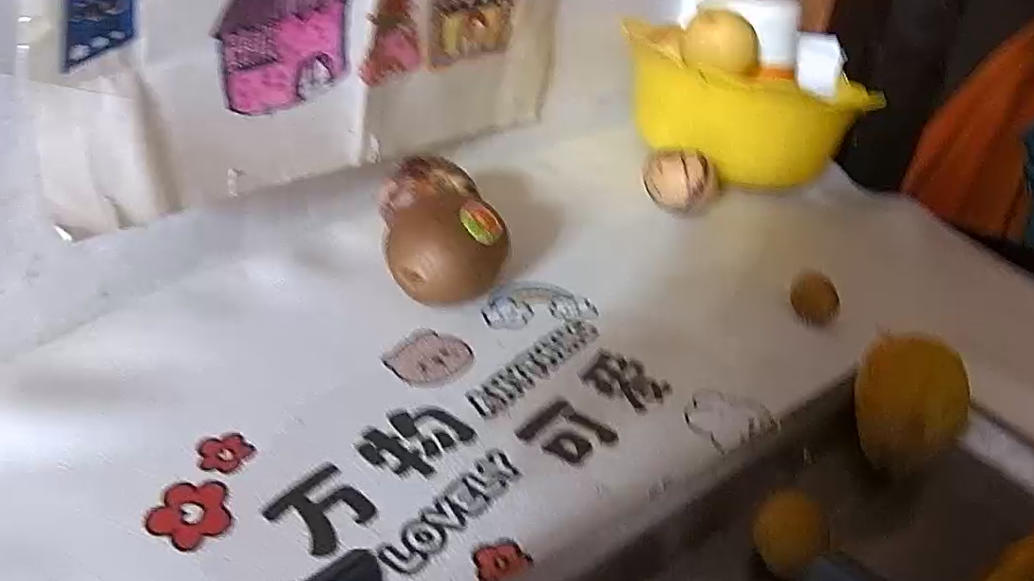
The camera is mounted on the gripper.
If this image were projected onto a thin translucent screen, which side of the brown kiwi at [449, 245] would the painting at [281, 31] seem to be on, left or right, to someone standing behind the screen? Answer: Right.
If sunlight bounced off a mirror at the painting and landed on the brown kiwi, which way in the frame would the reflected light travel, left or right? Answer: Right.
